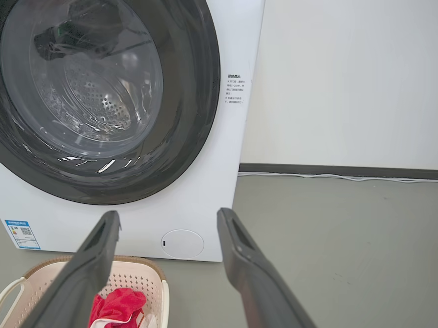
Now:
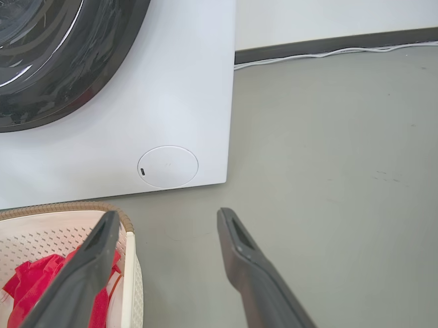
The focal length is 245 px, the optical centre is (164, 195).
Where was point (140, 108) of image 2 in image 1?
[174, 204]
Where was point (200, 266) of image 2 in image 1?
[197, 321]
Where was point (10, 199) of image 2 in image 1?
[62, 245]
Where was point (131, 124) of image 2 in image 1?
[166, 212]
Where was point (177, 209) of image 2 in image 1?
[185, 276]
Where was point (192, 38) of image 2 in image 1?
[212, 174]
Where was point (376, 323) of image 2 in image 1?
out of view
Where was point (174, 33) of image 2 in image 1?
[203, 170]
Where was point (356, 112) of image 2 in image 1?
[327, 225]
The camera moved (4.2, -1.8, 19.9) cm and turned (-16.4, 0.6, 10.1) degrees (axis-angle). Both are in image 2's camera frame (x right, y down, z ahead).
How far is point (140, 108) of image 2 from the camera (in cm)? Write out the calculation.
Same point in image 1: (174, 204)
Lens distortion: small
Without the rotation = (174, 204) rotated by (16.4, -0.6, -10.1) degrees = (167, 131)
Parallax in x = 167 - 140 = 27 px
Pixels from centre = 167 - 164 = 3 px
Depth = (focal length * move right - pixels from centre * move ahead) / parallax = (245 * 4.2 - 3 * 19.9) / 27 = (1029 - 59.7) / 27 = 969.3 / 27 = 35.9 cm
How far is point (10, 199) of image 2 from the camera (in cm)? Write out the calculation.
Same point in image 1: (62, 245)
Lens distortion: small
Without the rotation = (62, 245) rotated by (16.4, -0.6, -10.1) degrees = (66, 191)
Parallax in x = 66 - 10 = 56 px
Pixels from centre = 66 - 164 = -98 px
Depth = (focal length * move right - pixels from centre * move ahead) / parallax = (245 * 4.2 - (-98) * 19.9) / 56 = (1029 - (-1950.2)) / 56 = 2979.2 / 56 = 53.2 cm
